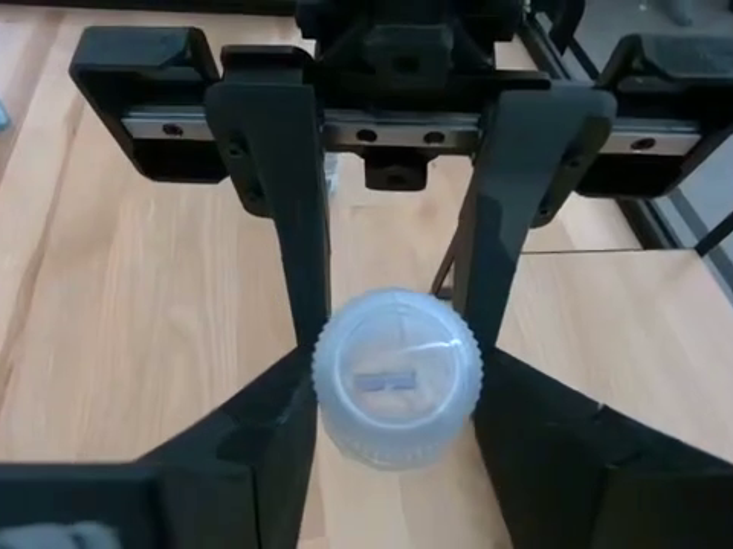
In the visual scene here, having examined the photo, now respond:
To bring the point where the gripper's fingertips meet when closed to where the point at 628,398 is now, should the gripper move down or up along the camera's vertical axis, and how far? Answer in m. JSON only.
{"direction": "down", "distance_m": 0.055}

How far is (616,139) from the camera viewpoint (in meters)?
0.145

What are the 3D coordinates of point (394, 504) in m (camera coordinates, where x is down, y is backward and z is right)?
(0.134, -0.288, 0.016)

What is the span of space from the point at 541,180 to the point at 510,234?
0.015 meters

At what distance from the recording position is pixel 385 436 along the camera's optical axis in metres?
0.090

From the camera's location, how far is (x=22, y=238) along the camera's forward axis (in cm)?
35.3

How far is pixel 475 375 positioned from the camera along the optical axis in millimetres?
94

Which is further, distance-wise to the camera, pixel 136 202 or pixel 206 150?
pixel 136 202

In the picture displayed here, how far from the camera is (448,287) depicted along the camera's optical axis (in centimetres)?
37.9

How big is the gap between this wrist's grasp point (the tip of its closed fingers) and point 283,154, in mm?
57

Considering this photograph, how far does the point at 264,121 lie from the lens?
0.122 metres

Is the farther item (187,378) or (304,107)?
(187,378)

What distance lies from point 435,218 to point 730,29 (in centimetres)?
312.5

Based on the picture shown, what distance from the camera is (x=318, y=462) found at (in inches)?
11.59

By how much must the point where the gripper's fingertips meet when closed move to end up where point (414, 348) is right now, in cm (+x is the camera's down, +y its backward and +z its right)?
(-0.5, 1.6, 0.4)

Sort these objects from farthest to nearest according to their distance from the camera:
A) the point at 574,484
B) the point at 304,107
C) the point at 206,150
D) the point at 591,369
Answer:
the point at 591,369
the point at 206,150
the point at 304,107
the point at 574,484

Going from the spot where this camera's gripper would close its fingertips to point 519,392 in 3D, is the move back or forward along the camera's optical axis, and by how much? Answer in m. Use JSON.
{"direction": "back", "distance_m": 0.029}

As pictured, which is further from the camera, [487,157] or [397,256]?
[397,256]

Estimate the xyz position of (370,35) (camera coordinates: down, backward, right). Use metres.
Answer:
(-0.061, -0.125, 0.001)

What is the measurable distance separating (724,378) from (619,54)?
273mm

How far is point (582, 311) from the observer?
1.092ft

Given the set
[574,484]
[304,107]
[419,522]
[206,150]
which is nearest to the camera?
[574,484]

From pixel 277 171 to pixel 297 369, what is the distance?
0.057 m

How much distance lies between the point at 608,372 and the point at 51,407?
0.340 meters

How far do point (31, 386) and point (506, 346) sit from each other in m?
0.294

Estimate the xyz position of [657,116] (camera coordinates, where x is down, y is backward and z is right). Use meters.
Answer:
(-0.044, -0.141, 0.081)

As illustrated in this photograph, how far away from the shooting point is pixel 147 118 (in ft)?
0.471
